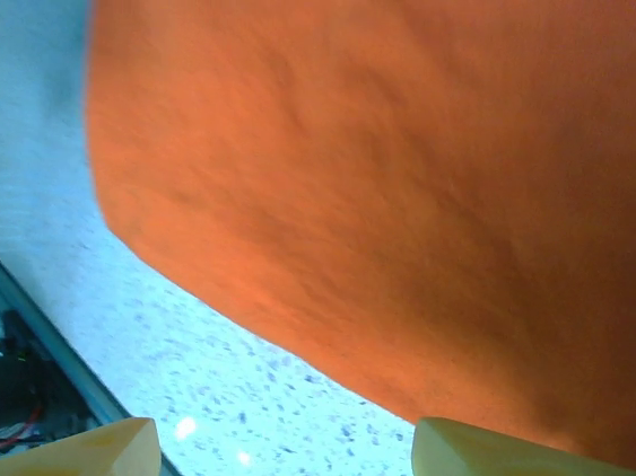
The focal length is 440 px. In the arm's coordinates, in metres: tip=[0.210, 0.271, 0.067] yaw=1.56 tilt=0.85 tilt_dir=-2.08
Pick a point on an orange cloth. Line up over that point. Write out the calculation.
Orange cloth: at (393, 185)
Spot straight below the gripper: (415, 377)
Gap right in the picture ≈ -0.008 m
Gap up in the picture ≈ 0.058 m
Picture right, in the arm's axes = (cos(yaw), sin(yaw)) = (cos(1.56), sin(1.56)) = (0.011, 1.000)
Picture up, in the arm's axes = (-sin(yaw), cos(yaw)) = (-1.000, 0.011)
Move = gap right × picture right + gap up × picture up = -0.008 × (0.011, 1.000) + 0.058 × (-1.000, 0.011) = (-0.058, -0.007) m
Target = tip + move = (0.210, 0.271) + (-0.058, -0.007) = (0.152, 0.264) m
Distance to move = √((-0.058)² + (-0.007)²) = 0.058 m
Lined up before the move (within 0.02 m)? 0.058 ≥ 0.02, so no
